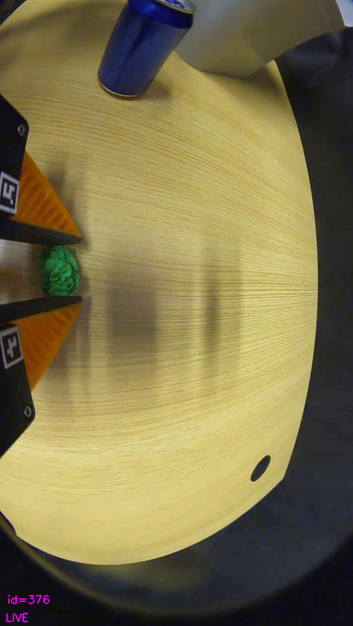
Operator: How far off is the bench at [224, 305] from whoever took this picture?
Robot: Roughly 0.226 m.
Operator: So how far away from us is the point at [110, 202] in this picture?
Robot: Roughly 0.157 m.
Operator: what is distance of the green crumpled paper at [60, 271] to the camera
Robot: Roughly 0.130 m.
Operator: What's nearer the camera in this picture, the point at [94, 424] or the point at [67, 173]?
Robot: The point at [67, 173].
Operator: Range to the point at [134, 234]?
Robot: Roughly 0.170 m.
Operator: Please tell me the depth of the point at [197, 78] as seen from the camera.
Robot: Roughly 0.179 m.
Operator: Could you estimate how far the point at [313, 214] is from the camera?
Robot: Roughly 0.327 m.
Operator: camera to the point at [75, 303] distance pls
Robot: Roughly 0.135 m.
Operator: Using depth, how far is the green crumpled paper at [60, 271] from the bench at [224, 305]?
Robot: Roughly 0.167 m.
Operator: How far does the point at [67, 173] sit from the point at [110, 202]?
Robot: Roughly 0.047 m.
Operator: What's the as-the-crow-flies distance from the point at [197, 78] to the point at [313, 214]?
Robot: Roughly 0.316 m.
